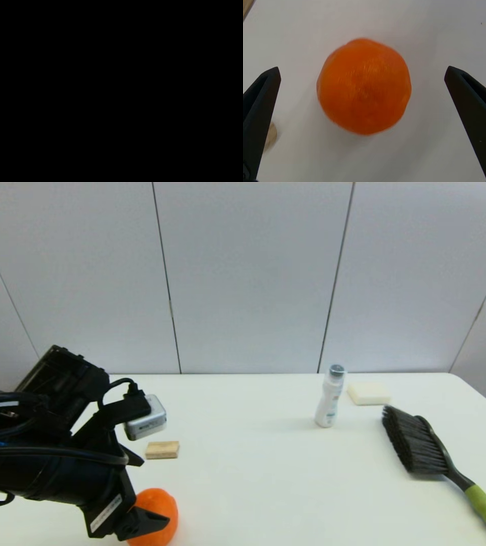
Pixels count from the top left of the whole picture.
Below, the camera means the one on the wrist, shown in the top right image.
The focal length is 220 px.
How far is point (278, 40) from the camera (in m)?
0.211
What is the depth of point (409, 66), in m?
0.212
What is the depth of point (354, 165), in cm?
22.5
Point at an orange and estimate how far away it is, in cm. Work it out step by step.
Position in the image: (363, 86)
Endpoints: (346, 130), (382, 43)
Size in the image = √((382 − 346)² + (130 − 43)²) = 94 px
True size ≈ 6.6 cm
Distance from the camera = focal length × true size ÷ size in the image = 220 × 6.6 ÷ 94 = 15.4 cm
